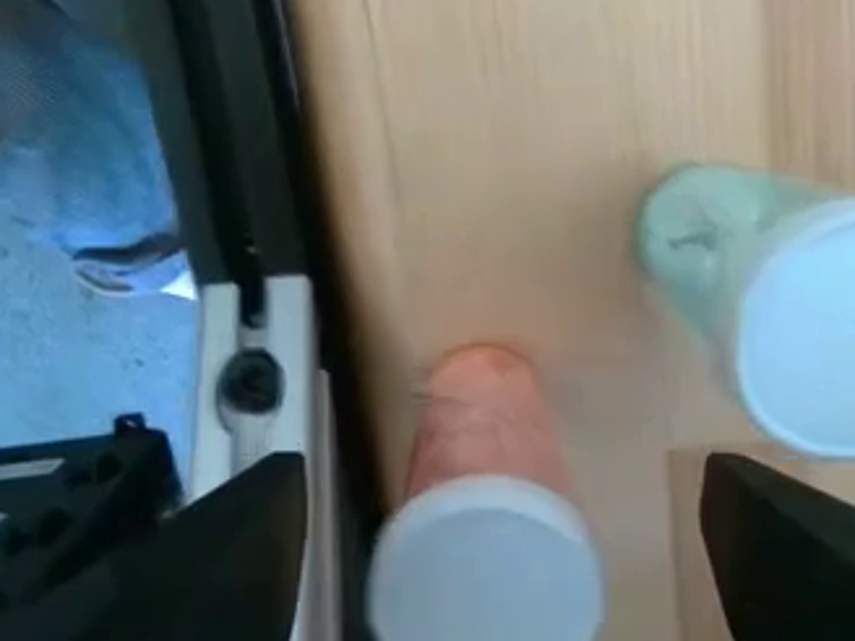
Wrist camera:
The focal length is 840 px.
gripper stays still: does the pale green bottle near x=822, y=300 need to go right to line up with it? (yes/no)
No
What horizontal direction, left or right, takes the pale green bottle near x=822, y=300 to the pink-red bottle near x=483, y=522 in this picture?
Left
If someone slid the pale green bottle near x=822, y=300 over to the pink-red bottle near x=483, y=522, would it travel up or down in the frame?
Down
